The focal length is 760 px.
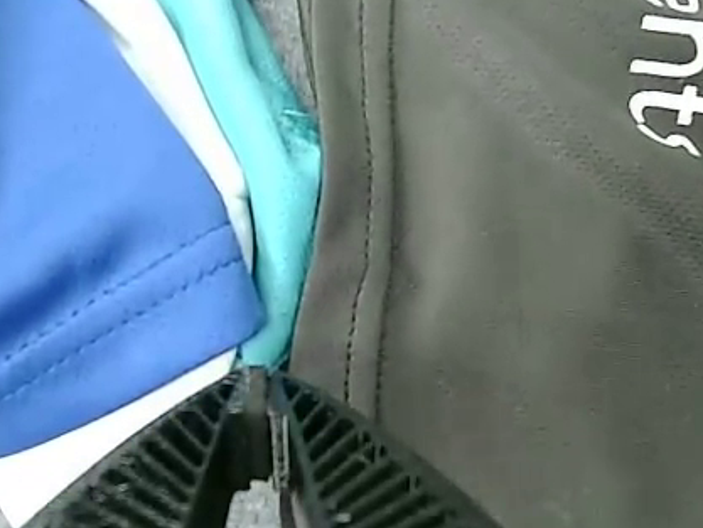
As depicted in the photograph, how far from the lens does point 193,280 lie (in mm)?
118

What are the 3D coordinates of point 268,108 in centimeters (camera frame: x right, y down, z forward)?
(-1.5, -2.7, 13.5)

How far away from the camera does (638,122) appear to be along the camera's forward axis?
0.153 m

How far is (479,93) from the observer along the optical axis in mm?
149

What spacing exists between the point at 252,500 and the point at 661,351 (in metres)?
0.079

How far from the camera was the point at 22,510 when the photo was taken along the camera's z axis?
0.134 meters

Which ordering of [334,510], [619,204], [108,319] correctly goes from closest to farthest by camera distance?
[334,510] < [108,319] < [619,204]

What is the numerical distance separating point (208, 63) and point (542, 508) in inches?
3.77

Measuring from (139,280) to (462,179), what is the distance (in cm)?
6.3

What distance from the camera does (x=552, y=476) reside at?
134 millimetres

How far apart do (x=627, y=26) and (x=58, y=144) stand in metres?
0.112

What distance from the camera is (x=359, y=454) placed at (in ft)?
0.326

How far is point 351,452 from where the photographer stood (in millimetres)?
100

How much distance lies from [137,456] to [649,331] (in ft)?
0.304

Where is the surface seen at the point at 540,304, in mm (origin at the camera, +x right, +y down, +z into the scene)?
(33, 7, 139)

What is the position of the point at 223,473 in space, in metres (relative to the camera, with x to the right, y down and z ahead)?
(-0.018, 0.030, 0.107)

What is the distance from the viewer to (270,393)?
11.6cm

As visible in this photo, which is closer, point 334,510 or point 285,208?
point 334,510

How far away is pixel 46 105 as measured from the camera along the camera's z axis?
120mm

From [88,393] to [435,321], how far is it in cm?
5.9

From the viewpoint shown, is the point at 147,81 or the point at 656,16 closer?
the point at 147,81

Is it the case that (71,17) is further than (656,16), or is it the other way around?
(656,16)

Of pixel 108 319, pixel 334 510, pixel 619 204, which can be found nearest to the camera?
pixel 334 510
